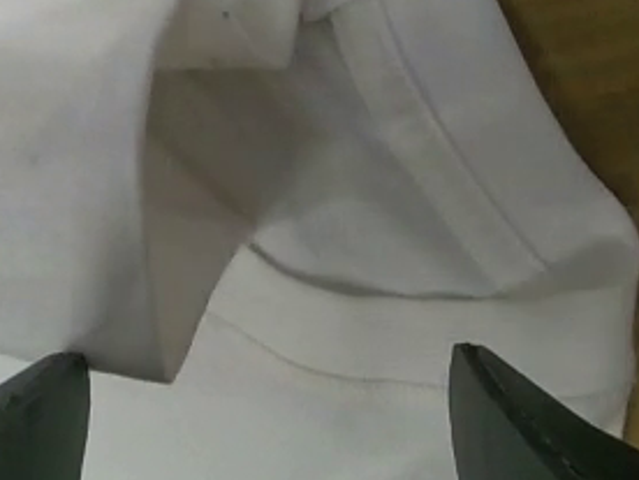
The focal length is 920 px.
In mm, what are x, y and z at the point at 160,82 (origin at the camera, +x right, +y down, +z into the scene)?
(-32, -31, 181)

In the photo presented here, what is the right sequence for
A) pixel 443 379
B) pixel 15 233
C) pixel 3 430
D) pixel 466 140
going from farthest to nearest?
pixel 443 379 > pixel 466 140 > pixel 15 233 > pixel 3 430

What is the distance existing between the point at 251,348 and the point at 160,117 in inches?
2.54

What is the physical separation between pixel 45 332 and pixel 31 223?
0.063 feet

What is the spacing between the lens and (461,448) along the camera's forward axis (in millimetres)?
141

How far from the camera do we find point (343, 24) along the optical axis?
0.18m

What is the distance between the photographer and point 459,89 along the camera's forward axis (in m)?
0.17

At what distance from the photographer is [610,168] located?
172 mm

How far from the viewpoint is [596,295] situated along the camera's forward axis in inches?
7.24

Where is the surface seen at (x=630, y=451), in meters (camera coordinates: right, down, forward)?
(0.034, 0.023, 0.099)

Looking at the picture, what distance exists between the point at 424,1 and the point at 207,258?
2.64 inches

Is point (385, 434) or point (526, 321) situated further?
point (385, 434)

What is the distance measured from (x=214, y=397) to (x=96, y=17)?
0.342 feet

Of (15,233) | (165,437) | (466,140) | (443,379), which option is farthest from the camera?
(165,437)

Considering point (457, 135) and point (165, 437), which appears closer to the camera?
point (457, 135)

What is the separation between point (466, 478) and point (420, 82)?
77 millimetres

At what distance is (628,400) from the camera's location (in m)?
0.19

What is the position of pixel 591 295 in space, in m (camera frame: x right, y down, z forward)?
(0.054, 0.011, 0.184)

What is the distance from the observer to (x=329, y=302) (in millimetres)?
206

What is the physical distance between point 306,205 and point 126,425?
0.297 ft

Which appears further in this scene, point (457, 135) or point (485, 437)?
point (457, 135)

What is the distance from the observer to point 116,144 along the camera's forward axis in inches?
6.01

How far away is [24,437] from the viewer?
11.3cm
